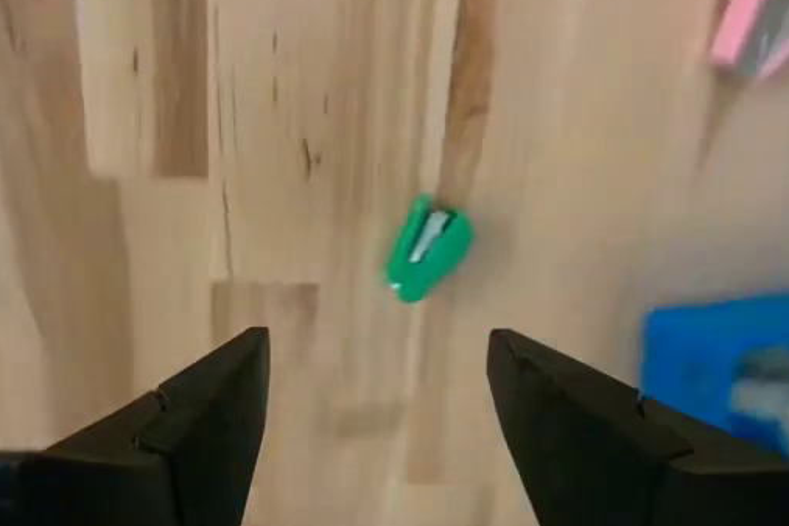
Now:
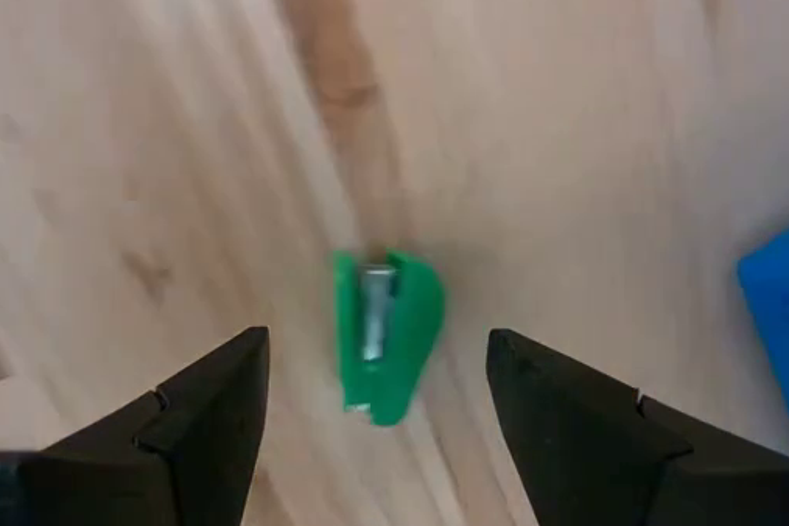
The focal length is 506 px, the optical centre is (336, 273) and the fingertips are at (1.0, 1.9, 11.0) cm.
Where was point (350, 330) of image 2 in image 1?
[408, 239]
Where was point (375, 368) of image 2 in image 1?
[413, 266]
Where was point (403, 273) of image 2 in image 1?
[454, 219]
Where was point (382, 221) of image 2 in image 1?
[454, 185]
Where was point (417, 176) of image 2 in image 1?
[486, 169]
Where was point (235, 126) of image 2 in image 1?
[397, 99]
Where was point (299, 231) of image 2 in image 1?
[405, 169]
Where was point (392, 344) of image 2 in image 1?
[429, 257]
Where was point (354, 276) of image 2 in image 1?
[425, 211]
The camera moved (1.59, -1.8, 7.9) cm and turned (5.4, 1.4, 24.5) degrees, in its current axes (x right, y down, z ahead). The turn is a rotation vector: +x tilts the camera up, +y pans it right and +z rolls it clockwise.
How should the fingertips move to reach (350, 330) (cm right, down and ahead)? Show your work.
Match in image 1: (408, 239)
Lens distortion: small
Without the rotation = (408, 239) rotated by (-5.4, -1.4, -24.5) degrees = (385, 261)
Disparity in y = 261 − 330 = -69 px
Pixels from centre = 261 − 273 = -12 px
Depth = (focal length × move down − pixels from centre × move ahead) ÷ disparity = (506 × (-1.8) − (-12) × 7.9) ÷ (-69) = (-910.8 − (-94.8)) ÷ (-69) = -816 ÷ (-69) = 11.8 cm
Right of the camera = (x − centre x) × depth ÷ focal length = (350 − 336) × 11.8 ÷ 506 = 0.3 cm
Down from the camera = (y − centre y) × depth ÷ focal length = (330 − 273) × 11.8 ÷ 506 = 1.3 cm
From the fingertips = (right, down, depth) − fingertips = (0.3, 1.3, 11.8) − (1.0, 1.9, 11.0) = (-0.7, -0.6, 0.8) cm
Between the fingers? maybe
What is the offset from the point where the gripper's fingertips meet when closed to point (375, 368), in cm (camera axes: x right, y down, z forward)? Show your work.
Match in image 1: (413, 266)
Lens distortion: small
Without the rotation = (413, 266) rotated by (-5.4, -1.4, -24.5) degrees = (401, 284)
Disparity in y = 284 − 368 = -84 px
Pixels from centre = 284 − 273 = 11 px
Depth = (focal length × move down − pixels from centre × move ahead) ÷ disparity = (506 × (-1.8) − 11 × 7.9) ÷ (-84) = (-910.8 − 86.9) ÷ (-84) = -997.7 ÷ (-84) = 11.9 cm
Right of the camera = (x − centre x) × depth ÷ focal length = (375 − 336) × 11.9 ÷ 506 = 0.9 cm
Down from the camera = (y − centre y) × depth ÷ focal length = (368 − 273) × 11.9 ÷ 506 = 2.2 cm
From the fingertips = (right, down, depth) − fingertips = (0.9, 2.2, 11.9) − (1.0, 1.9, 11.0) = (-0.1, 0.3, 0.9) cm
Between the fingers? maybe
